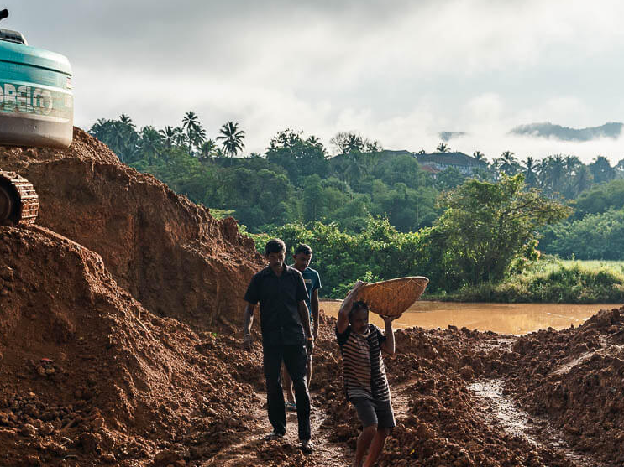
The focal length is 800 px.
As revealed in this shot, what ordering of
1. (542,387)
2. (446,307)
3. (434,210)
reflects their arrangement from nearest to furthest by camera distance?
(542,387) < (446,307) < (434,210)

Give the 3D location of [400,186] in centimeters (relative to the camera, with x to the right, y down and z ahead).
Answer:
(562, -300, 5123)

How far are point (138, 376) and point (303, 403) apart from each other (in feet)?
5.60

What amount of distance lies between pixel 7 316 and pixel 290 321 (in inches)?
101

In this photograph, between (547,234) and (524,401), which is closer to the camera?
(524,401)

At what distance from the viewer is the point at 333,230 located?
112ft

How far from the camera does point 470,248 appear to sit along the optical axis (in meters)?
29.5

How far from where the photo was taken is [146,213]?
11.8 meters

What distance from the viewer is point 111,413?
684cm

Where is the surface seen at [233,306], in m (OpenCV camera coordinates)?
(-1.19, 1.10, 12.01)

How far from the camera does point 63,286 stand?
25.2 feet

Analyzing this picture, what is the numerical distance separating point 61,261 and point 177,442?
2163mm

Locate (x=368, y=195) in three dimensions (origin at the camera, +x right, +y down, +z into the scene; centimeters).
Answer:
(327, -220, 4676)

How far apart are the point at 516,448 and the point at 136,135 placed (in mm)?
52072

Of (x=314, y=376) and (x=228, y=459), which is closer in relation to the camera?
(x=228, y=459)

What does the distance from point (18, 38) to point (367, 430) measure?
5.01m

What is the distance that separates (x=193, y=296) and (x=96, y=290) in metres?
3.78

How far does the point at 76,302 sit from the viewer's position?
7705 millimetres

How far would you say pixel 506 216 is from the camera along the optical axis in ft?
97.3

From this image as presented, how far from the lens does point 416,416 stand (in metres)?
7.96

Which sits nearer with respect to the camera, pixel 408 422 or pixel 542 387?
pixel 408 422

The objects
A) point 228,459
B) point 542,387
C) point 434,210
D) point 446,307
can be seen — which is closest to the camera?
point 228,459

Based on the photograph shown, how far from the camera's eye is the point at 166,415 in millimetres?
7404
